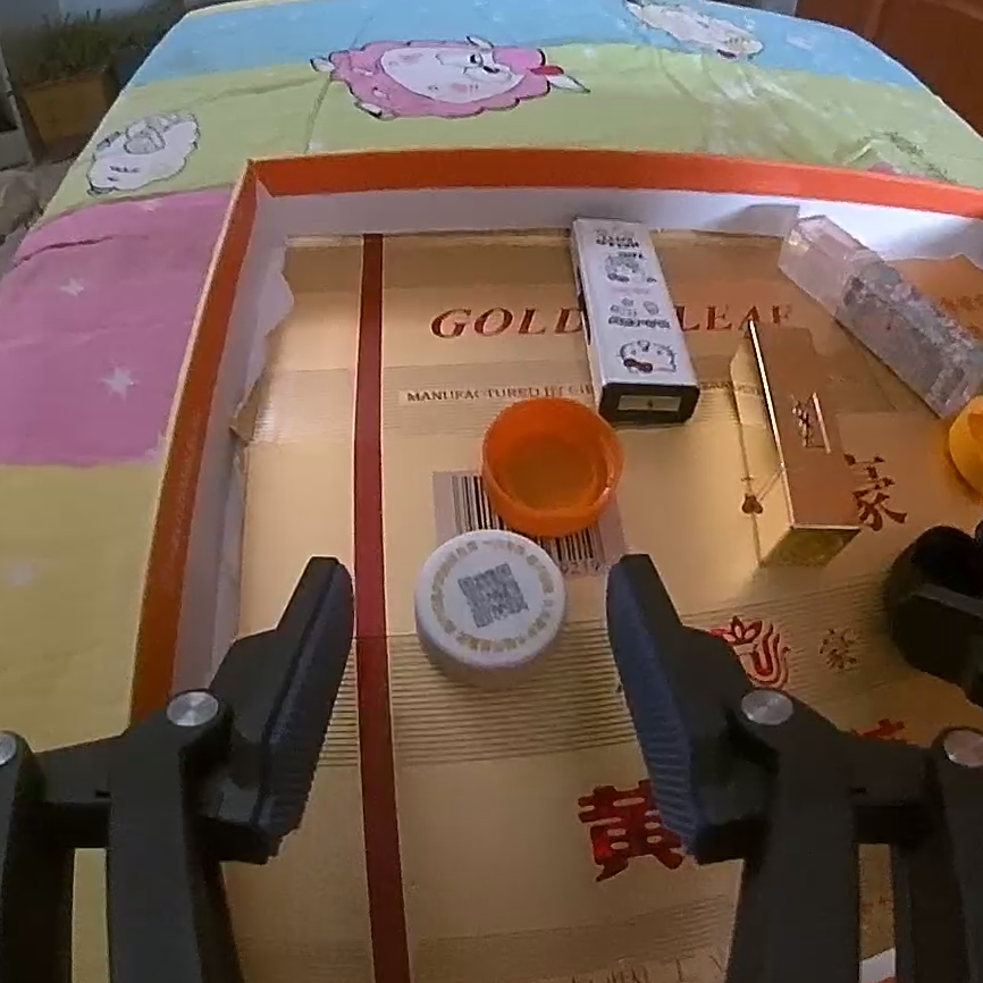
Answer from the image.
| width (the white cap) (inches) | 1.2 |
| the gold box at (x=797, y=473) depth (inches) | 5.6 |
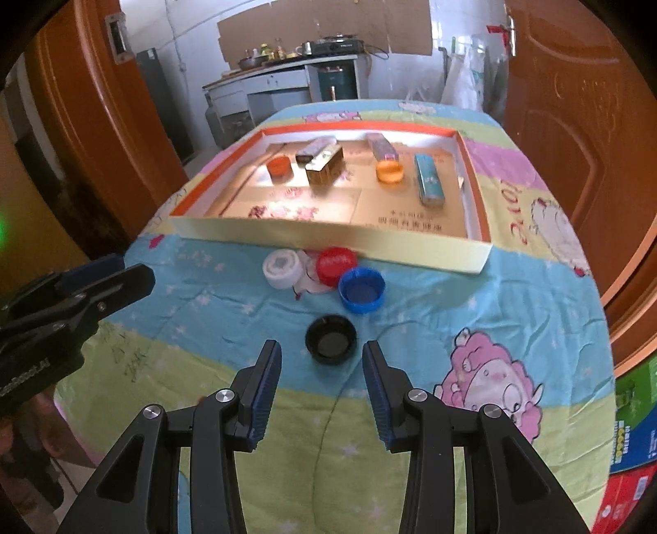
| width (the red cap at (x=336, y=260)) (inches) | 1.2 |
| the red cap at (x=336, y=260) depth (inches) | 7.0 |
